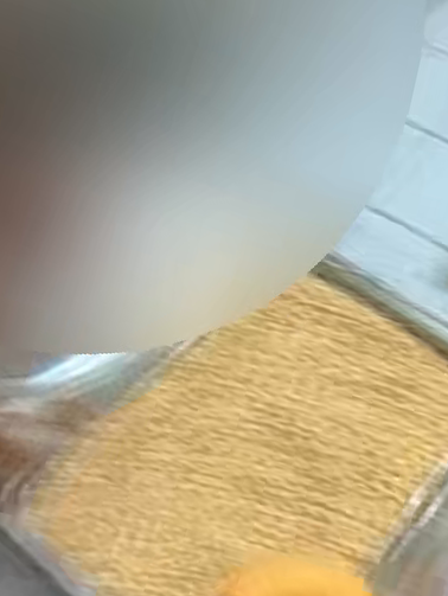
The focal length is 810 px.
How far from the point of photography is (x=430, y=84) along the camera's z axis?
2082 millimetres

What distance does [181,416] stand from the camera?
737mm

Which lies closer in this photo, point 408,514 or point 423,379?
point 408,514

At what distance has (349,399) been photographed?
0.728 m

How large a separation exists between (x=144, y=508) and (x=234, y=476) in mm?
81

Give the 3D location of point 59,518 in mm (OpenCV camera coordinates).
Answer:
(-136, 183, 679)

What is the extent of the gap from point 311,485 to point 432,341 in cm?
18.0

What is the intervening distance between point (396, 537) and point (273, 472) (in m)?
0.121

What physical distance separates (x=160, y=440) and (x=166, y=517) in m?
0.074

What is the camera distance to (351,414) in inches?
28.30

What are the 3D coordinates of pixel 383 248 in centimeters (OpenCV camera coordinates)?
(36.0, -11.2, 180.1)

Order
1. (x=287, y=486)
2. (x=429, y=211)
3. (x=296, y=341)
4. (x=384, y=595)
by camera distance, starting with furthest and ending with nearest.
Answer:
(x=429, y=211) > (x=296, y=341) > (x=287, y=486) > (x=384, y=595)

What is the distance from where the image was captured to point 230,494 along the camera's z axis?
68.8cm

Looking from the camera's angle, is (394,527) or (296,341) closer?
(394,527)

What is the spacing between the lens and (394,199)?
2.182 m

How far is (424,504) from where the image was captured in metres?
0.644

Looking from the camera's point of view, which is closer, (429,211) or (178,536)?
(178,536)

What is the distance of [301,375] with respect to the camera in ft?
2.460

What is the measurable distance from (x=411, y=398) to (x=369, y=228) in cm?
114.4

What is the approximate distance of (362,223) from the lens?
6.059ft

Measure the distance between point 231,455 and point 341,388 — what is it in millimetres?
119

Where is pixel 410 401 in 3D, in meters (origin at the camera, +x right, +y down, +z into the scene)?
(0.168, 0.093, 0.715)

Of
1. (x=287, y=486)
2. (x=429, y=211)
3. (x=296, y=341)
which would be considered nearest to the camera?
(x=287, y=486)
